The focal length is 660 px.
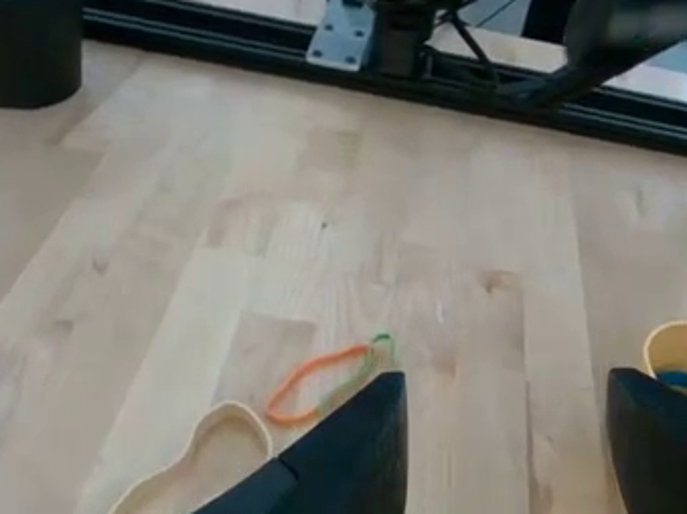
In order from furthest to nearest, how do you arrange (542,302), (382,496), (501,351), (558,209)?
1. (558,209)
2. (542,302)
3. (501,351)
4. (382,496)

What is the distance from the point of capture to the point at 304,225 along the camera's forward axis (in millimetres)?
499

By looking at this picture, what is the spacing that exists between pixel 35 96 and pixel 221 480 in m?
0.360

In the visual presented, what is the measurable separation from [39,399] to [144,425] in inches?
2.36

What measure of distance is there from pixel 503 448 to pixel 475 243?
6.84 inches

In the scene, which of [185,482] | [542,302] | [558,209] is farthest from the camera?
[558,209]

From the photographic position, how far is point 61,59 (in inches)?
21.58

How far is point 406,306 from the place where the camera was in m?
0.451

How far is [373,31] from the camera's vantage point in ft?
2.024

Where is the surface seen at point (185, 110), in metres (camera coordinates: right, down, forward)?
(-0.131, -0.124, 0.585)

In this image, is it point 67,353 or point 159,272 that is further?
point 159,272

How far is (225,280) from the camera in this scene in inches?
17.93

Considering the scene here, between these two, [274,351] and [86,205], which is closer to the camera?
[274,351]

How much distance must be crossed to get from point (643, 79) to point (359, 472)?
29.35 inches

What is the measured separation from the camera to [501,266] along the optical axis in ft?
1.592

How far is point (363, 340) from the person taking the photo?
0.427m

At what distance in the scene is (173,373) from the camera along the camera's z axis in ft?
1.319

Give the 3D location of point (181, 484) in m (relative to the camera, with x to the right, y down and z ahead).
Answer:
(-0.083, 0.119, 0.354)

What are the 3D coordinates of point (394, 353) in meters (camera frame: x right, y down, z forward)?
(0.034, 0.062, 0.422)

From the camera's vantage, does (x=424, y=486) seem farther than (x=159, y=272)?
No

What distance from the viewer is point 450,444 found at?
378 millimetres

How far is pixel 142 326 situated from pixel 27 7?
0.246 metres

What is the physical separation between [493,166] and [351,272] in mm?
186
